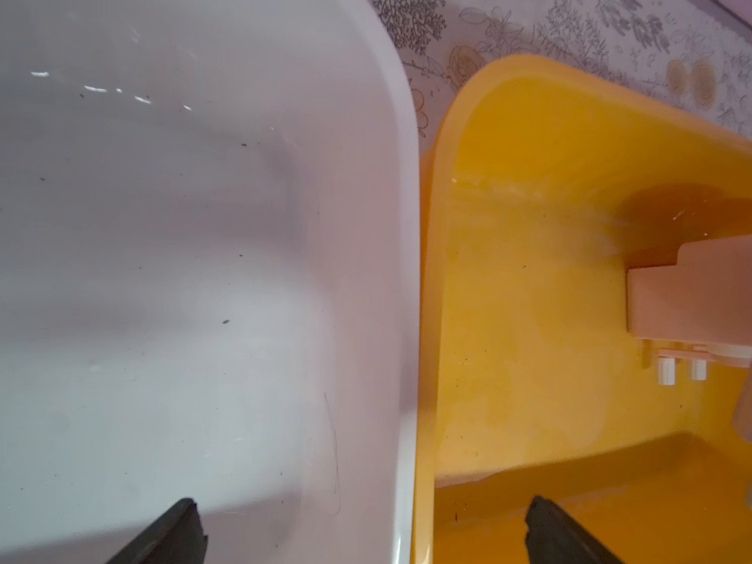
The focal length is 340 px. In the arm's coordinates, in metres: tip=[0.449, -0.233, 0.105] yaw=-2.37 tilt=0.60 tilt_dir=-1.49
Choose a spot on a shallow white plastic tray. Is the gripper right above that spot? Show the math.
Shallow white plastic tray: at (155, 175)
Where the gripper would land: (302, 419)
Offset right in the picture ≈ -0.062 m
Offset up in the picture ≈ 0.106 m
Picture right, in the arm's axes = (cos(yaw), sin(yaw)) = (cos(-2.37), sin(-2.37)) = (-0.717, -0.697)
Picture up, in the arm's axes = (-sin(yaw), cos(yaw)) = (0.697, -0.717)
Move = offset right × picture right + offset up × picture up = -0.062 × (-0.717, -0.697) + 0.106 × (0.697, -0.717) = (0.118, -0.033) m
New position = tip + move = (0.449, -0.233) + (0.118, -0.033) = (0.567, -0.266) m
Distance to move = √(0.118² + (-0.033)²) = 0.123 m
Lined up (within 0.02 m)? 0.123 ≥ 0.02, so no
